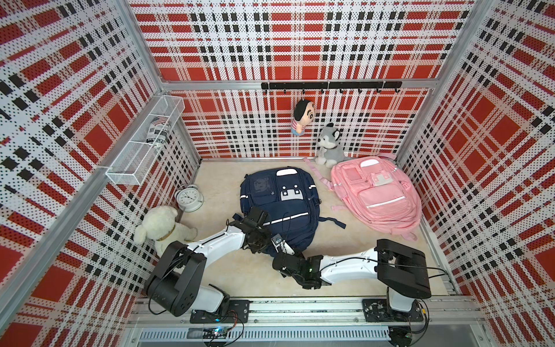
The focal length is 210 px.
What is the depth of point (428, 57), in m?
0.85
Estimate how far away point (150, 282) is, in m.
0.44
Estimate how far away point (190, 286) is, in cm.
43.5
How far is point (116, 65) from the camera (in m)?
0.70
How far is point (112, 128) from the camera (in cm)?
68.1
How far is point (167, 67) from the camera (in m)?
0.87
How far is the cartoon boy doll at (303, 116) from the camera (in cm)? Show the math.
True span ≈ 14.8 cm
Edges: (301, 132), (305, 100)
Span in pixels = √((305 − 301)² + (132 − 100)²) = 32 px
Distance = focal length × true span ÷ span in pixels = 210 × 14.8 ÷ 32 = 97.1 cm
